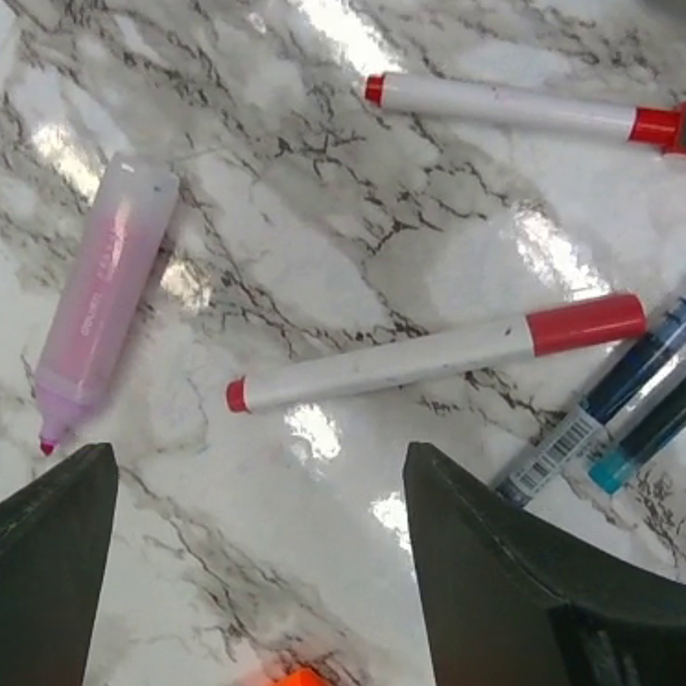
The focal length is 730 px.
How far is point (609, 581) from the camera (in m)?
0.08
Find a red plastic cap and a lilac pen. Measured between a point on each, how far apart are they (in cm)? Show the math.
Red plastic cap: at (616, 316), depth: about 19.8 cm
Lilac pen: at (137, 196), depth: about 21.3 cm
Offset in the image plane: about 13.9 cm
Depth offset = 21.3 - 19.8 = 1.5 cm
Distance = sqrt(offset in the image plane^2 + depth offset^2) = sqrt(13.9^2 + 1.5^2) = 14.0 cm
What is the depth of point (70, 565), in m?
0.12
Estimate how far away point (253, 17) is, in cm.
20.9
